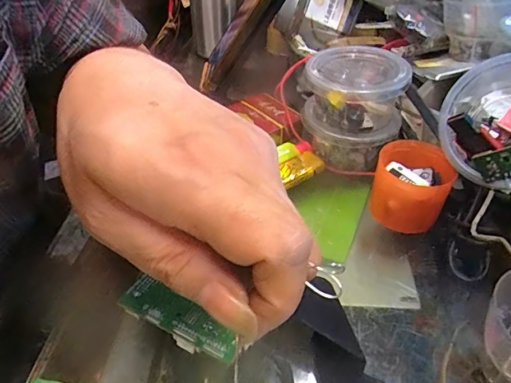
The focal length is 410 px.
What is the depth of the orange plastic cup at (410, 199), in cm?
28.8
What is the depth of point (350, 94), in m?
0.296
